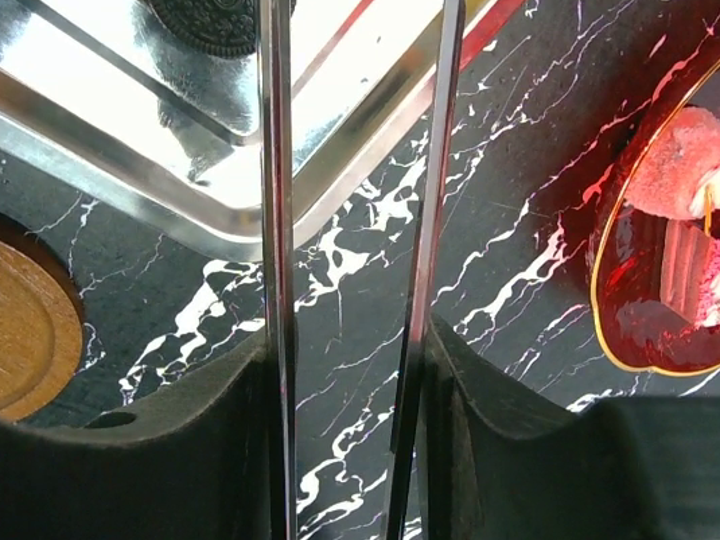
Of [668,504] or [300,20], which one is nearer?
[668,504]

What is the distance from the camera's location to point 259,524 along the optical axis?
101mm

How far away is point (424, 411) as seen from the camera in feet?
0.371

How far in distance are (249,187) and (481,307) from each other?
149 millimetres

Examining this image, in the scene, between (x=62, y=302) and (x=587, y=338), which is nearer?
(x=62, y=302)

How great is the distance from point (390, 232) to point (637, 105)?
0.438 ft

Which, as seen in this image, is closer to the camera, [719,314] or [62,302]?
[62,302]

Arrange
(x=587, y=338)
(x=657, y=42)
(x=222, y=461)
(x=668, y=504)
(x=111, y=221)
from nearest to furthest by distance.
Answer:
(x=668, y=504) < (x=222, y=461) < (x=111, y=221) < (x=657, y=42) < (x=587, y=338)

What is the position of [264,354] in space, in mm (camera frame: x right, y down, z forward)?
(-19, 17, 107)

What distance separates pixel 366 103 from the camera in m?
0.206

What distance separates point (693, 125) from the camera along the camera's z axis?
0.780ft

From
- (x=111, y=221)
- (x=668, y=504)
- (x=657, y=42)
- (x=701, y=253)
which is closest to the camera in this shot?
(x=668, y=504)

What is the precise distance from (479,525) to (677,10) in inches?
9.77

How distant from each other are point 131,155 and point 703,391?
1.547 feet

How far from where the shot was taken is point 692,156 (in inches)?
9.22

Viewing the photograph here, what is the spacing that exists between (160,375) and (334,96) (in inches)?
6.10

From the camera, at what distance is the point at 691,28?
0.753 ft

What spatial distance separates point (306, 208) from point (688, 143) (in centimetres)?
17.7

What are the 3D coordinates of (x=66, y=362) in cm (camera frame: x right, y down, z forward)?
(-12.2, 3.9, 22.4)

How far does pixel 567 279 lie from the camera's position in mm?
304

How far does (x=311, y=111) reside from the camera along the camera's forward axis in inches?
7.95

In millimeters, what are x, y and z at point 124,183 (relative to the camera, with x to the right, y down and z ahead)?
(-85, -31, 193)

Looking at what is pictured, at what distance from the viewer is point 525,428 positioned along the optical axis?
65 mm
